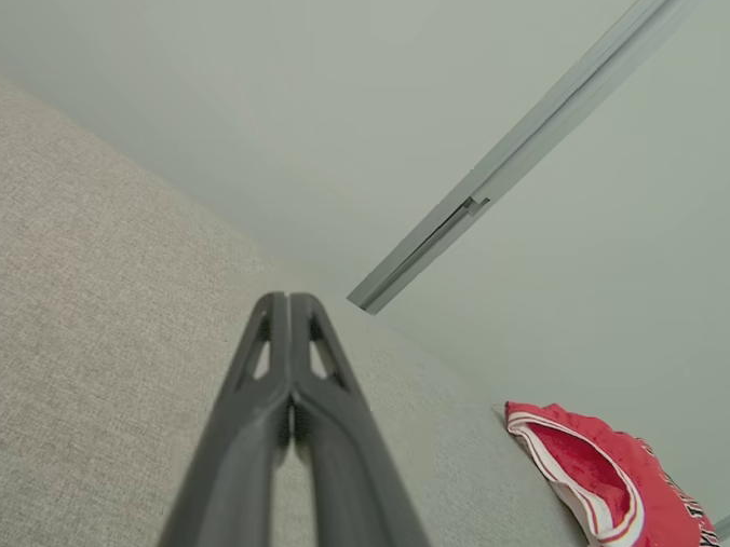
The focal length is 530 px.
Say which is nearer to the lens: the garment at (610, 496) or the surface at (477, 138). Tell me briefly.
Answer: The garment at (610, 496) is in front.
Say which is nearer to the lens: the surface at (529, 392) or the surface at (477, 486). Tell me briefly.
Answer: The surface at (477, 486) is in front.
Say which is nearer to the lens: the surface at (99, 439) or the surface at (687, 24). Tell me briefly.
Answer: The surface at (99, 439) is in front.
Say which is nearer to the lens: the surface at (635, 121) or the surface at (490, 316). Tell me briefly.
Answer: The surface at (635, 121) is in front.
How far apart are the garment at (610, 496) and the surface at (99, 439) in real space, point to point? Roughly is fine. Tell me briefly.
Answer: My estimate is 45 centimetres.
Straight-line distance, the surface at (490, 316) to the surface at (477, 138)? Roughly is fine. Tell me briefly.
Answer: It comes to 31 centimetres.
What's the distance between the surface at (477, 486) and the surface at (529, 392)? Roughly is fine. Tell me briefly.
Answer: It's about 64 centimetres.
